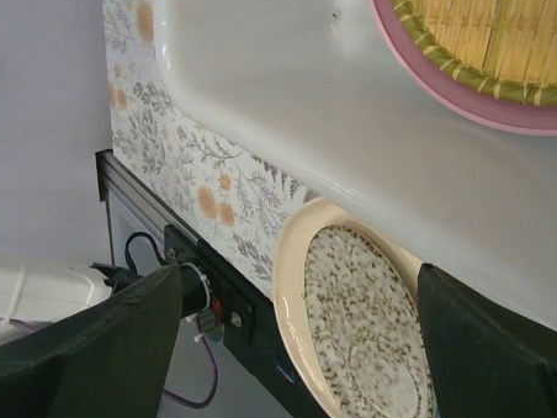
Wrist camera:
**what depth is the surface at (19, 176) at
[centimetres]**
Approximately 73.2 centimetres.

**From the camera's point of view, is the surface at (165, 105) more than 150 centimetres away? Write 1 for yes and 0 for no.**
0

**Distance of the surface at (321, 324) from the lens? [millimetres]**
Roughly 377 millimetres.

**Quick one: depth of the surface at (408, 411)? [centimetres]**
Maybe 32.9 centimetres.

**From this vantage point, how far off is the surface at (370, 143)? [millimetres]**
Depth: 235 millimetres.

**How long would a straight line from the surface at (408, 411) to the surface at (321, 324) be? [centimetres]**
It comes to 8.9 centimetres.

